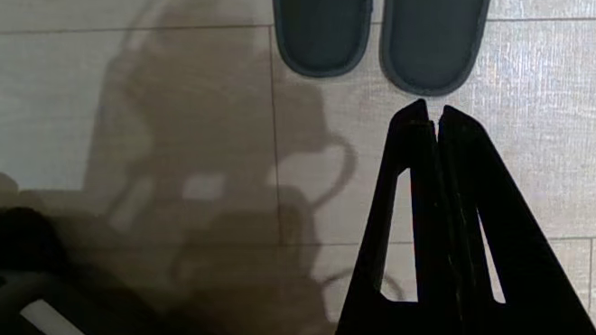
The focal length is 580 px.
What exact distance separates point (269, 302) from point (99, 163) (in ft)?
0.643

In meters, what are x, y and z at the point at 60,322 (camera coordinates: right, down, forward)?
(-0.131, 0.087, 0.356)

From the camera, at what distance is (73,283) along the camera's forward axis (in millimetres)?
577

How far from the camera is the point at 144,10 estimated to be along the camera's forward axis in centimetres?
51.6

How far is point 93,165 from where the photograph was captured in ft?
1.810

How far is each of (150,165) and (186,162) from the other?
32 millimetres

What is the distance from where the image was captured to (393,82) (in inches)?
19.31

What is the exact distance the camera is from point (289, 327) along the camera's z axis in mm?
556

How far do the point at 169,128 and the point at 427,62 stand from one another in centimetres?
23.3

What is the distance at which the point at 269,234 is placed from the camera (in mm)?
540

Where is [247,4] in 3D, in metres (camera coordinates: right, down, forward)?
(-0.041, -0.139, 0.501)

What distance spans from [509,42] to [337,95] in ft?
0.508

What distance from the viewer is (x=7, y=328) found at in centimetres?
32.5

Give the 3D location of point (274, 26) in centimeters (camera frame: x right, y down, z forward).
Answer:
(-1.8, -12.1, 50.2)

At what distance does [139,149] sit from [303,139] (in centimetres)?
14.6

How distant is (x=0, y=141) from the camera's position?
0.560 meters

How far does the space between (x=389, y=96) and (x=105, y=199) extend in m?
0.271

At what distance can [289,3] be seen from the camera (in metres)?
0.485
